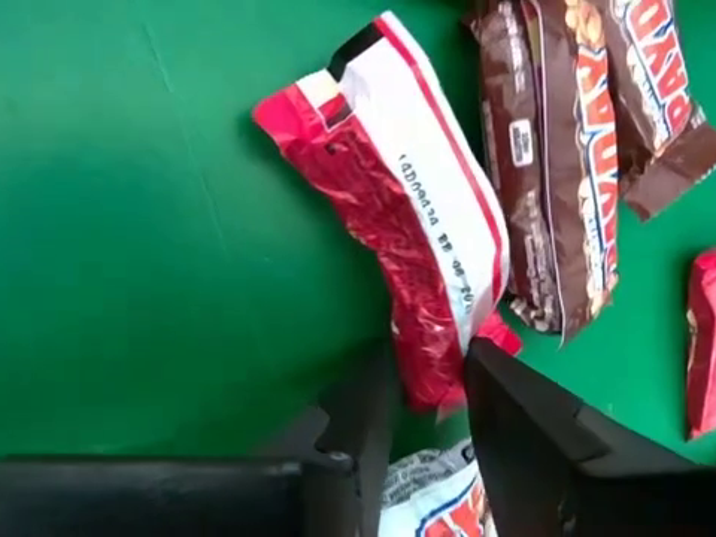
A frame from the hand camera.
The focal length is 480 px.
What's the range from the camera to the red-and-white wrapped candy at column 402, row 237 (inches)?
3.6
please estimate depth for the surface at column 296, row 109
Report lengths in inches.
3.3
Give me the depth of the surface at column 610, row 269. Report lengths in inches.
4.9
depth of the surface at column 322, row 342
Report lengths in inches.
4.1
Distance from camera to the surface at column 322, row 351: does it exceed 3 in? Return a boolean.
true
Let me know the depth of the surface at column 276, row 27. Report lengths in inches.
3.7
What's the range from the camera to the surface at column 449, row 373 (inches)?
3.9
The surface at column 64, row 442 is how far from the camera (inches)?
3.2
